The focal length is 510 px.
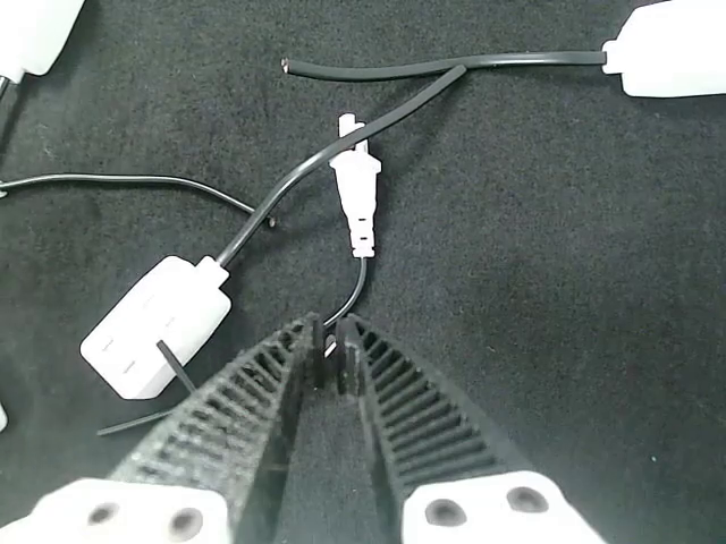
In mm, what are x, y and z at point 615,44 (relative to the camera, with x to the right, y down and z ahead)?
(96, -81, 192)

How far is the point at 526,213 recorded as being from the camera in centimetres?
19.2

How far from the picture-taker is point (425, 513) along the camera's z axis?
0.08 meters

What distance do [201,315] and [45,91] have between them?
0.459 feet

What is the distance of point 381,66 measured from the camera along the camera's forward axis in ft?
0.70

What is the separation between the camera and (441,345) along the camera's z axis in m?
0.19

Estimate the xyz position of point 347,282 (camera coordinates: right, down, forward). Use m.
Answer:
(-0.003, 0.008, 0.196)

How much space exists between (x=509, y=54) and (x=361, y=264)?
0.333 ft

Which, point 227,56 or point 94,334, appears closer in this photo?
point 94,334

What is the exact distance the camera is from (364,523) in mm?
177

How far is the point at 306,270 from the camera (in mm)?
199

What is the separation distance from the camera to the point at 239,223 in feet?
0.68

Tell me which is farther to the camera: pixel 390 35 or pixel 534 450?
pixel 390 35

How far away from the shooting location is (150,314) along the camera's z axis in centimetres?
18.4

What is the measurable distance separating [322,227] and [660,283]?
4.84 inches

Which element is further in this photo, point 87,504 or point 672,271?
point 672,271

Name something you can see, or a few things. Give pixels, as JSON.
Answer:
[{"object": "limp cord", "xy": [363, 278]}]

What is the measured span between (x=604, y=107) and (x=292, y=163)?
0.12m
